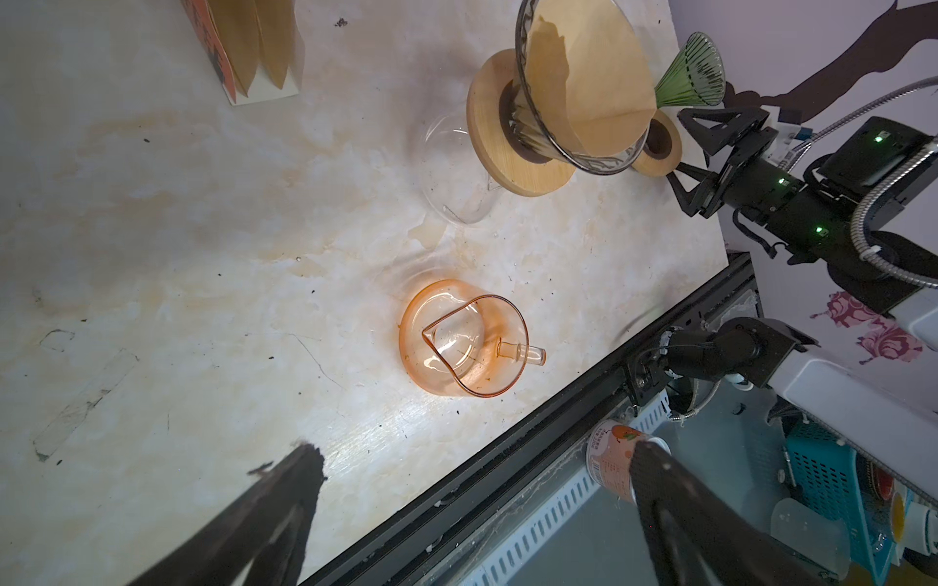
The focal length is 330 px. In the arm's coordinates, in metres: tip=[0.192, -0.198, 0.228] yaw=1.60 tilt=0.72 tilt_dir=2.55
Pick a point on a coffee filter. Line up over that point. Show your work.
Coffee filter: at (589, 76)
Where the gripper would land: (355, 366)
Gap right in the image ≈ 0.121 m
Gap up in the image ≈ 0.193 m
Image right, in the arm's axes = (cos(yaw), sin(yaw)) = (cos(1.60), sin(1.60)) = (-0.029, 1.000)
Image up, in the arm's axes = (-sin(yaw), cos(yaw)) = (-1.000, -0.029)
Move = gap right × image right + gap up × image up = 0.121 × (-0.029, 1.000) + 0.193 × (-1.000, -0.029) = (-0.197, 0.115) m
Target = tip + move = (0.192, -0.198) + (-0.197, 0.115) = (-0.005, -0.083) m
Distance to move = √((-0.197)² + 0.115²) = 0.228 m
Lined up to begin with (within 0.02 m)? 0.228 ≥ 0.02, so no
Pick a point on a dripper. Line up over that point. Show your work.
Dripper: at (599, 162)
Where the gripper would land: (355, 366)
Gap right in the image ≈ 0.105 m
Gap up in the image ≈ 0.125 m
Image right, in the arm's axes = (cos(yaw), sin(yaw)) = (cos(1.60), sin(1.60)) = (-0.029, 1.000)
Image up, in the arm's axes = (-sin(yaw), cos(yaw)) = (-1.000, -0.029)
Move = gap right × image right + gap up × image up = 0.105 × (-0.029, 1.000) + 0.125 × (-1.000, -0.029) = (-0.128, 0.101) m
Target = tip + move = (0.192, -0.198) + (-0.128, 0.101) = (0.064, -0.097) m
Distance to move = √((-0.128)² + 0.101²) = 0.163 m
Lined up to begin with (within 0.02 m)? 0.163 ≥ 0.02, so no
